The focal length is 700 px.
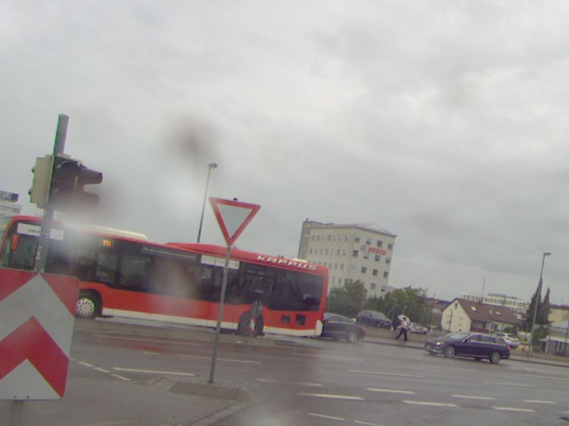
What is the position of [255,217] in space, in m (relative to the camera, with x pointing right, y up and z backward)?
(-0.43, -0.08, -11.71)

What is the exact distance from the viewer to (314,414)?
10582 millimetres

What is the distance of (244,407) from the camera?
10.4 metres

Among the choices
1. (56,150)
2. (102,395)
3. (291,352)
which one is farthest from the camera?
(291,352)

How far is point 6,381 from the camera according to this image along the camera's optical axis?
9.97 meters

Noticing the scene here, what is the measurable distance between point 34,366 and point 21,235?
1966 centimetres

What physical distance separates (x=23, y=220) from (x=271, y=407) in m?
14.9

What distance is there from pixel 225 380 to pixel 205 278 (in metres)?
12.5

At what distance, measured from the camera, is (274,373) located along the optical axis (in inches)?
642

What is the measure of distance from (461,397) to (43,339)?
14747mm

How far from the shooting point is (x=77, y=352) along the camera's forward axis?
14.9ft

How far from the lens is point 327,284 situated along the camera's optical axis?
28.8m

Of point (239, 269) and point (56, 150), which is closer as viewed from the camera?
point (56, 150)

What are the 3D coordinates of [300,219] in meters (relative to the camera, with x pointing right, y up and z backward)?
(0.29, -0.11, -11.70)

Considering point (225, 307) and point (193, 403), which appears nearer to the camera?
point (193, 403)

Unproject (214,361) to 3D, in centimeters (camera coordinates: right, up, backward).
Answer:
(-169, -349, -1731)

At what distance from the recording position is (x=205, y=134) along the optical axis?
11.6 meters

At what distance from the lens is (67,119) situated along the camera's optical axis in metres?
9.05

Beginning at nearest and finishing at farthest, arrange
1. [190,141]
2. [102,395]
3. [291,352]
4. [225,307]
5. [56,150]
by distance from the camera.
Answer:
[56,150] → [102,395] → [190,141] → [291,352] → [225,307]

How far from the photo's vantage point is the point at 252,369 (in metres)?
16.6

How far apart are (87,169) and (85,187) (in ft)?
0.74

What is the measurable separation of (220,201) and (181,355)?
721 centimetres

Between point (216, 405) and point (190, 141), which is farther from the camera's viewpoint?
point (190, 141)
